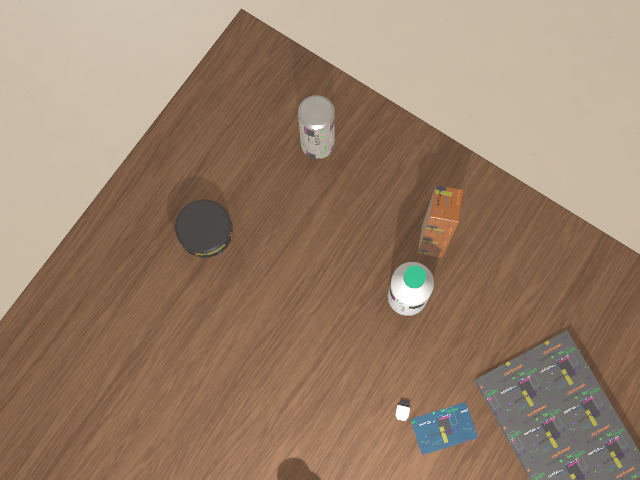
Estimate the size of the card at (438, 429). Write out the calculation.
Real size ≈ 8.3 cm
Edge pixels: (416, 436), (471, 419)
Size in the image = sqrt((471 - 416)^2 + (436 - 419)^2) = 58 px
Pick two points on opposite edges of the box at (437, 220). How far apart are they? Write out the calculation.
Real size ≈ 4.3 cm
Edge pixels: (425, 216), (455, 226)
Size in the image = sqrt((455 - 425)^2 + (226 - 216)^2) = 32 px
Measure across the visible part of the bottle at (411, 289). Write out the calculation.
Real size ≈ 5.7 cm
Edge pixels: (390, 282), (429, 295)
Size in the image = sqrt((429 - 390)^2 + (295 - 282)^2) = 41 px
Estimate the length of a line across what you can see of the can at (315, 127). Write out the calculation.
Real size ≈ 5.1 cm
Edge pixels: (299, 127), (334, 127)
Size in the image = 334 - 299 = 35 px
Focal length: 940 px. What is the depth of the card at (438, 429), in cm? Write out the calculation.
Depth = focal length * real size / size in the image = 940 * 8.3 / 58 = 134.5 cm
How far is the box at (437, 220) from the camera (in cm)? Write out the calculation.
Depth = focal length * real size / size in the image = 940 * 4.3 / 32 = 126.3 cm
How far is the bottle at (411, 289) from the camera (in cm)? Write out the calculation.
Depth = focal length * real size / size in the image = 940 * 5.7 / 41 = 130.7 cm
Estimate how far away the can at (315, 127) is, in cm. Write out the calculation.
Depth = focal length * real size / size in the image = 940 * 5.1 / 35 = 137.0 cm
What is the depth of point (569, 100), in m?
2.20
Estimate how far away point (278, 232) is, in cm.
145.3
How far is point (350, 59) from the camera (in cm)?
223.2
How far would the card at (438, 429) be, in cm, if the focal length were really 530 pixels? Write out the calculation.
Depth = focal length * real size / size in the image = 530 * 8.3 / 58 = 75.8 cm
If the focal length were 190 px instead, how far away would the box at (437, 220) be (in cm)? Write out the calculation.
Depth = focal length * real size / size in the image = 190 * 4.3 / 32 = 25.5 cm
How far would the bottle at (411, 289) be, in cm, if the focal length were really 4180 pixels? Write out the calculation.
Depth = focal length * real size / size in the image = 4180 * 5.7 / 41 = 581.1 cm
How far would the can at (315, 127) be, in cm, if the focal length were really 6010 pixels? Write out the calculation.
Depth = focal length * real size / size in the image = 6010 * 5.1 / 35 = 875.7 cm
